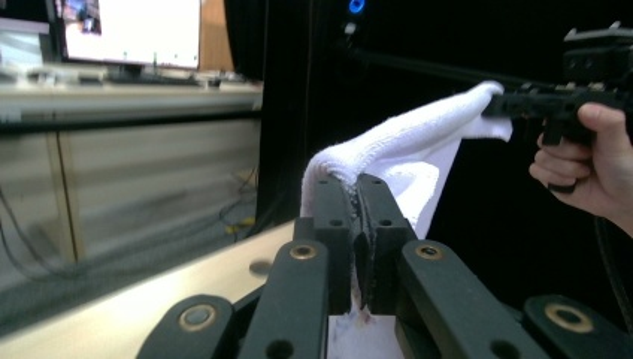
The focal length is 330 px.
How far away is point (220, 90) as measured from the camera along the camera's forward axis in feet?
5.46

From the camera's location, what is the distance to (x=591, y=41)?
12.49 inches

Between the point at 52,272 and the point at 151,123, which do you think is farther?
the point at 52,272

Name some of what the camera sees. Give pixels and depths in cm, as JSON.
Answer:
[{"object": "towel", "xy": [403, 150], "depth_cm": 17.1}]

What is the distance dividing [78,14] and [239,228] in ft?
4.12

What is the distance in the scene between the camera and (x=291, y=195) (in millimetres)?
1688

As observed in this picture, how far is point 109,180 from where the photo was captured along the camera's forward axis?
140.5cm

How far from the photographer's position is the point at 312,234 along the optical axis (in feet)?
0.28

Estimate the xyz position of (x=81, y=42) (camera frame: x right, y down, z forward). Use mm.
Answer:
(-1057, -616, 1443)

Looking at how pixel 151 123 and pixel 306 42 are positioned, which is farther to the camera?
pixel 306 42

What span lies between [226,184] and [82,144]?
109.4cm

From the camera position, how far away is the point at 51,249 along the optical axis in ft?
4.55

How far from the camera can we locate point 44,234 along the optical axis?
1.36m

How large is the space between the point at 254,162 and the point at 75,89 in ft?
3.46

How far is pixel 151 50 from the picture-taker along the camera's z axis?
66.64 inches

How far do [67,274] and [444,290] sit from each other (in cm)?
168.6

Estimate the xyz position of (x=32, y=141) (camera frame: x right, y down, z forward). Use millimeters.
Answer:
(-1005, -136, 1135)

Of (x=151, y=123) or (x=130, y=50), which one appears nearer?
(x=151, y=123)
